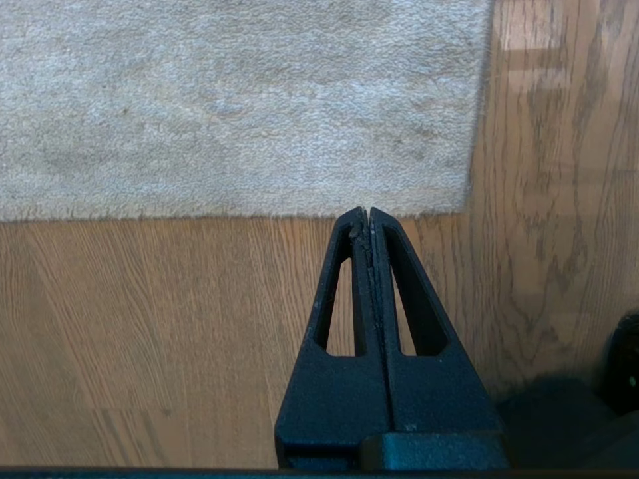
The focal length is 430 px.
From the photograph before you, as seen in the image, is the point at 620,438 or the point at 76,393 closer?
the point at 620,438

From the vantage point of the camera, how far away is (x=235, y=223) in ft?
1.573

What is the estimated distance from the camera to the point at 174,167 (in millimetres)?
448

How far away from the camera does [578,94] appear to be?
406 millimetres

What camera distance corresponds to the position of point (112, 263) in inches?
20.20

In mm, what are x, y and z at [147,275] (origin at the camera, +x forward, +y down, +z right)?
(516, 43, -205)

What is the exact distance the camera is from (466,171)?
17.03 inches

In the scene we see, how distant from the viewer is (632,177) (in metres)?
0.434

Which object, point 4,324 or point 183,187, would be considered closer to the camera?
point 183,187

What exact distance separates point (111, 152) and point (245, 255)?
0.176 metres

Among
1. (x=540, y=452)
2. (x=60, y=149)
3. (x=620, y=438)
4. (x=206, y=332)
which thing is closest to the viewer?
(x=620, y=438)

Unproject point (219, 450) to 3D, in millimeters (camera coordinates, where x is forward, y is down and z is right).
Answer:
(623, 310, -145)

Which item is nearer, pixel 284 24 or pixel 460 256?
pixel 284 24

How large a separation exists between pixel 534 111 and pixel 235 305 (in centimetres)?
39.1

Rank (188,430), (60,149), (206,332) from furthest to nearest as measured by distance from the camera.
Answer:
(188,430) → (206,332) → (60,149)

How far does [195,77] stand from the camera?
412 millimetres

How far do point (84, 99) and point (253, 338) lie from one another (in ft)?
1.063

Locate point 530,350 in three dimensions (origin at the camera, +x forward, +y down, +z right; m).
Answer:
(0.526, 0.140, 0.264)

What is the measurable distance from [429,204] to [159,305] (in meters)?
0.345

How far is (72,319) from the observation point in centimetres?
55.3

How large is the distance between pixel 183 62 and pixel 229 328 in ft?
1.012

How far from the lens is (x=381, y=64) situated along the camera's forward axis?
0.394 meters

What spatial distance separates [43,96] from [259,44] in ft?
0.734
